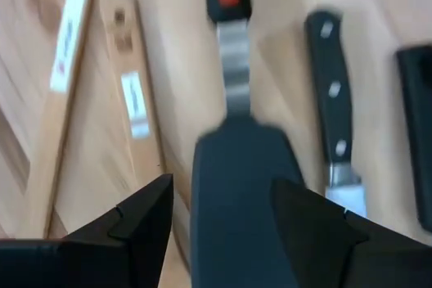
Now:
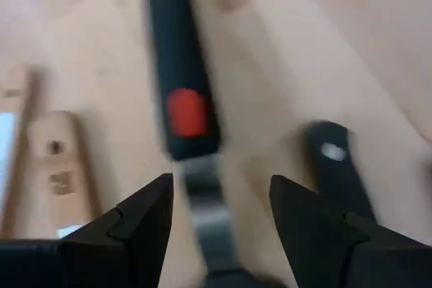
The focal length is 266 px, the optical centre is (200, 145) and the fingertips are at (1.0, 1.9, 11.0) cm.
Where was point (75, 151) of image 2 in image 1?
[134, 18]
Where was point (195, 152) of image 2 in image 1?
[229, 16]
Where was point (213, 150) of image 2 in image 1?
[244, 16]
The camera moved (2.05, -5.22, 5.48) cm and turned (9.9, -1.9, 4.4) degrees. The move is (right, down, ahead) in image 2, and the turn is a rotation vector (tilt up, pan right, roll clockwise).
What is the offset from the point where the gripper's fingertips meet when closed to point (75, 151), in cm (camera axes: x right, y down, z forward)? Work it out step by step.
Match in image 1: (134, 18)
Lens distortion: small
With the camera's turn undone = (134, 18) rotated by (-9.9, 1.9, -4.4) degrees = (140, 76)
Parallax in y = 76 − 151 = -75 px
Pixels from centre = 76 − 145 = -69 px
Depth = (focal length × move down − pixels from centre × move ahead) ÷ parallax = (266 × (-5.22) − (-69) × 5.48) ÷ (-75) = (-1388.52 − (-378.12)) ÷ (-75) = -1010.4 ÷ (-75) = 13.5 cm
Right of the camera = (x − centre x) × depth ÷ focal length = (75 − 200) × 13.5 ÷ 266 = -6.3 cm
Down from the camera = (y − centre y) × depth ÷ focal length = (151 − 145) × 13.5 ÷ 266 = 0.3 cm
From the fingertips = (right, down, depth) − fingertips = (-6.3, 0.3, 13.5) − (1.0, 1.9, 11.0) = (-7.3, -1.6, 2.5) cm
Would the fingertips close on that exact spot? no
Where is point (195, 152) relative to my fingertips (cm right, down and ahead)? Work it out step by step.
Match in image 1: (229, 16)
Lens distortion: small
With the camera's turn undone = (229, 16) rotated by (-9.9, 1.9, -4.4) degrees = (228, 66)
Parallax in y = 66 − 152 = -86 px
Pixels from centre = 66 − 145 = -79 px
Depth = (focal length × move down − pixels from centre × move ahead) ÷ parallax = (266 × (-5.22) − (-79) × 5.48) ÷ (-86) = (-1388.52 − (-432.92)) ÷ (-86) = -955.6 ÷ (-86) = 11.1 cm
Right of the camera = (x − centre x) × depth ÷ focal length = (195 − 200) × 11.1 ÷ 266 = -0.2 cm
Down from the camera = (y − centre y) × depth ÷ focal length = (152 − 145) × 11.1 ÷ 266 = 0.3 cm
From the fingertips = (right, down, depth) − fingertips = (-0.2, 0.3, 11.1) − (1.0, 1.9, 11.0) = (-1.2, -1.6, 0.1) cm
Would the fingertips close on that exact spot? maybe
